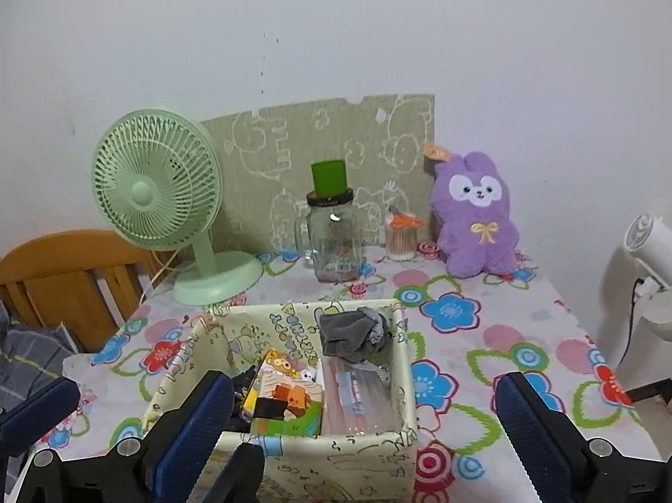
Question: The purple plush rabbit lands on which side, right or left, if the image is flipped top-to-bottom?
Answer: right

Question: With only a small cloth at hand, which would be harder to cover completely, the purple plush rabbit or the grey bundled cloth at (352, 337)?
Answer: the purple plush rabbit

